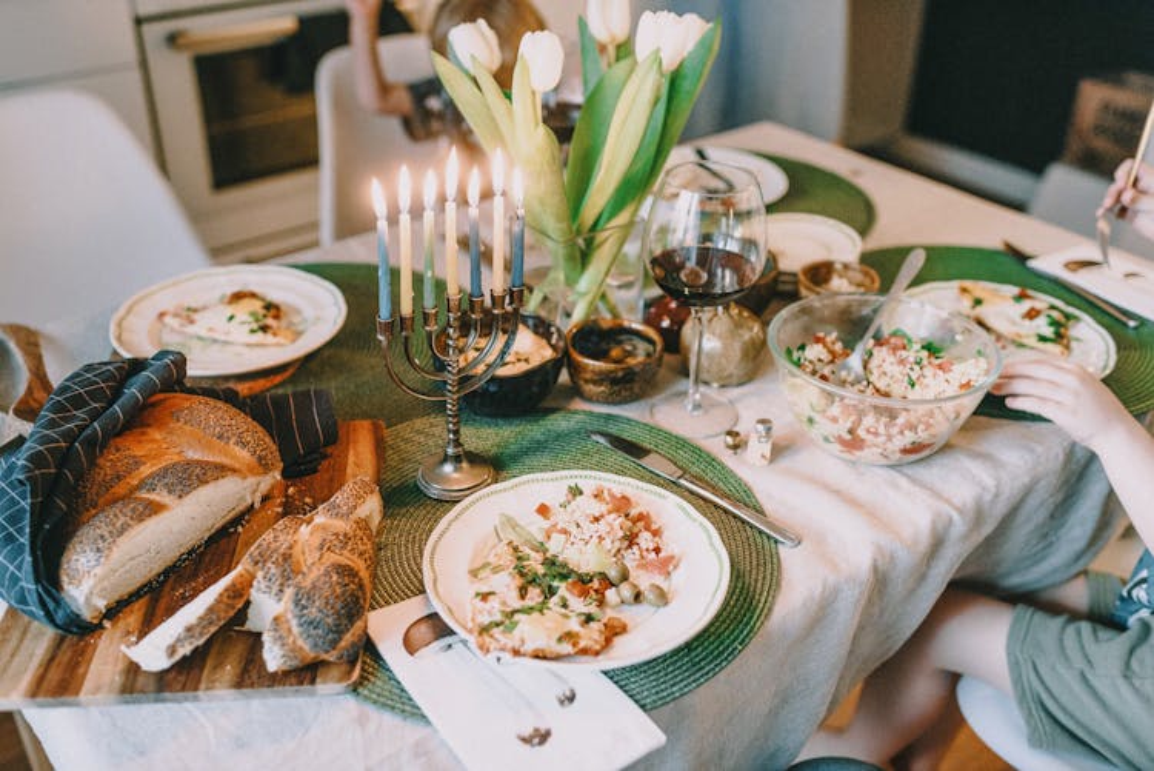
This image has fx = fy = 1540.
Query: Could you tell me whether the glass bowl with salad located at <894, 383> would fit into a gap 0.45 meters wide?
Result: yep
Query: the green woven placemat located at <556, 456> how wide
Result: 0.35 meters
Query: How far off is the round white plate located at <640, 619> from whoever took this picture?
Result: 1.24 meters
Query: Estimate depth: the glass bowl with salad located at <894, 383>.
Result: 1.51 meters
